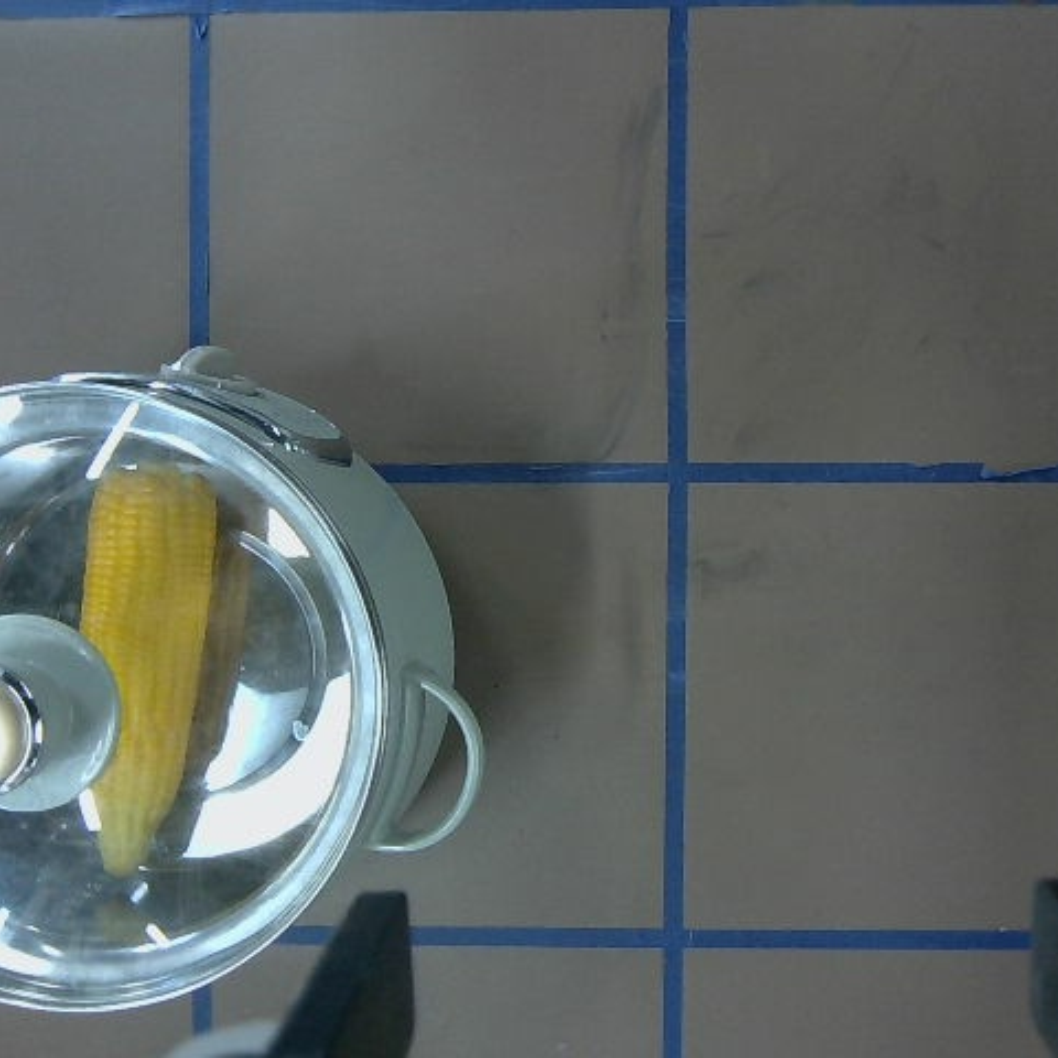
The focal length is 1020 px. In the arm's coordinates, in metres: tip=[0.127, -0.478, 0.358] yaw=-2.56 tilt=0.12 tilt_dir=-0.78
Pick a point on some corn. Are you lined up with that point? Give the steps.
Corn: pixel (150, 556)
Going straight down, the gripper lands at: (682, 660)
Offset right in the image: about -0.217 m
Offset up in the image: about 0.056 m
Image right, in the arm's axes = (cos(yaw), sin(yaw)) = (cos(-2.56), sin(-2.56)) = (-0.836, -0.549)
Image up, in the arm's axes = (-sin(yaw), cos(yaw)) = (0.549, -0.836)
Move = offset right * image right + offset up * image up = -0.217 * (-0.836, -0.549) + 0.056 * (0.549, -0.836) = (0.212, 0.072) m
Goal = tip + move = (0.127, -0.478) + (0.212, 0.072) = (0.339, -0.406) m
Length of the move = sqrt(0.212^2 + 0.072^2) = 0.224 m
Lined up (within 0.02 m)? 0.224 >= 0.02, so no
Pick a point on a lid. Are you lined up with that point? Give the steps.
Lid: pixel (155, 655)
Going straight down, the gripper lands at: (682, 660)
Offset right in the image: about -0.213 m
Offset up in the image: about 0.017 m
Image right, in the arm's axes = (cos(yaw), sin(yaw)) = (cos(-2.56), sin(-2.56)) = (-0.836, -0.549)
Image up, in the arm's axes = (-sin(yaw), cos(yaw)) = (0.549, -0.836)
Move = offset right * image right + offset up * image up = -0.213 * (-0.836, -0.549) + 0.017 * (0.549, -0.836) = (0.187, 0.103) m
Goal = tip + move = (0.127, -0.478) + (0.187, 0.103) = (0.314, -0.375) m
Length of the move = sqrt(0.187^2 + 0.103^2) = 0.213 m
Lined up (within 0.02 m)? 0.213 >= 0.02, so no
